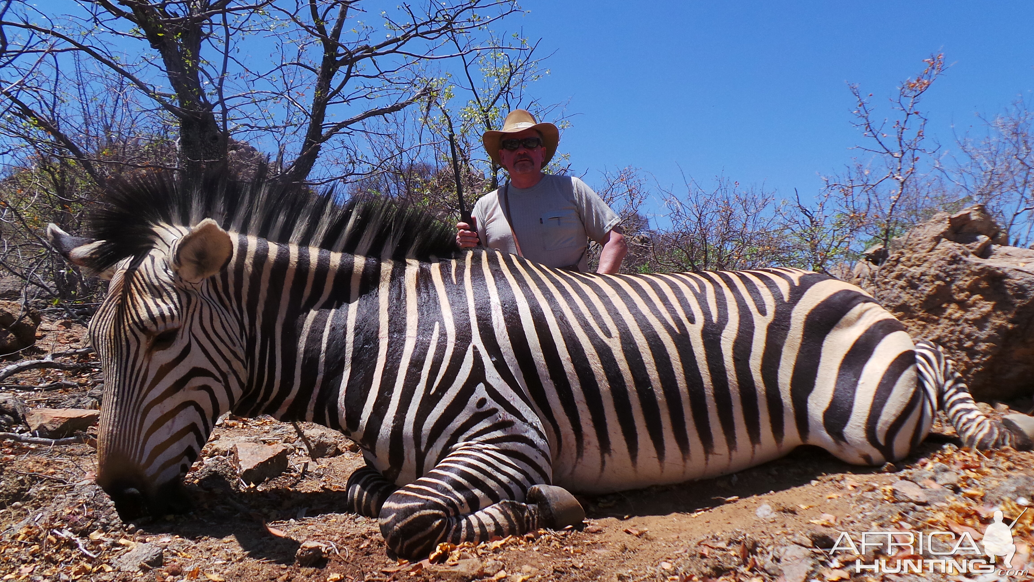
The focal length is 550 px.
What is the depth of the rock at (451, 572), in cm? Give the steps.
Opposite edges: (427, 570), (483, 565)
Real size ≈ 21.6 cm
Apparent size = √((483 − 427)² + (570 − 565)²) = 56 px
Distance = focal length × real size / apparent size = 550 × 21.6 / 56 = 212.1 cm
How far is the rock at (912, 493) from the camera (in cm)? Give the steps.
Opposite edges: (893, 483), (929, 501)
Real size ≈ 18.8 cm
Apparent size = √((929 − 893)² + (501 − 483)²) = 40 px
Distance = focal length × real size / apparent size = 550 × 18.8 / 40 = 258.5 cm
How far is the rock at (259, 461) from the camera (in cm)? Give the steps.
Opposite edges: (234, 462), (288, 462)
Real size ≈ 33.9 cm
Apparent size = 288 − 234 = 54 px
Distance = focal length × real size / apparent size = 550 × 33.9 / 54 = 345.3 cm
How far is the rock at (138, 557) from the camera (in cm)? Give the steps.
Opposite edges: (114, 563), (162, 551)
Real size ≈ 21.0 cm
Apparent size = √((162 − 114)² + (563 − 551)²) = 49 px
Distance = focal length × real size / apparent size = 550 × 21.0 / 49 = 235.7 cm
